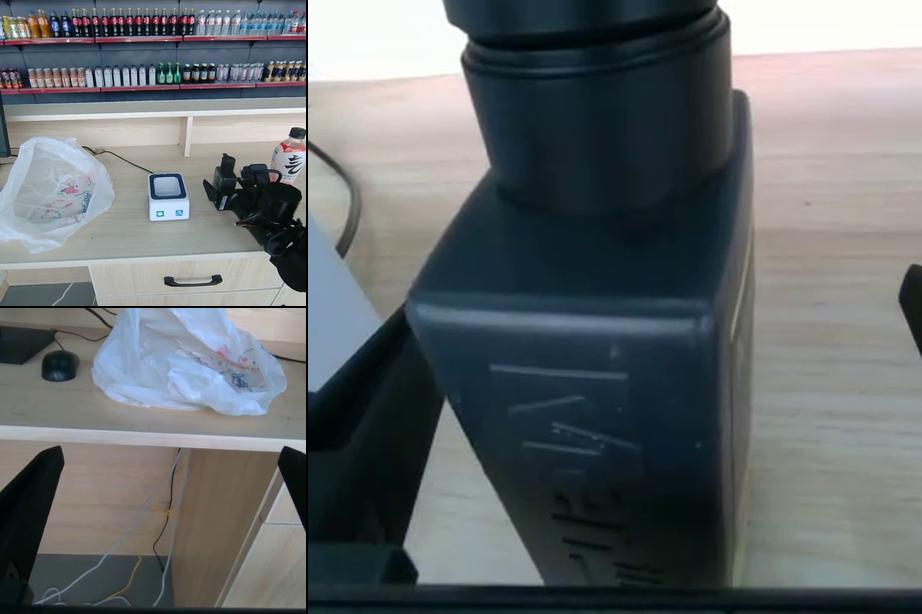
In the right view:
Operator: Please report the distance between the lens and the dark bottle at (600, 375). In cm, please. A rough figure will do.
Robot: 6 centimetres
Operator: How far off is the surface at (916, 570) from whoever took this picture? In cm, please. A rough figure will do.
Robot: 12 centimetres
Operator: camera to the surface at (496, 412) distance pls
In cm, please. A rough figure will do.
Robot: 7 centimetres
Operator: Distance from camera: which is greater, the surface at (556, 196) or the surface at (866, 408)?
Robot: the surface at (866, 408)
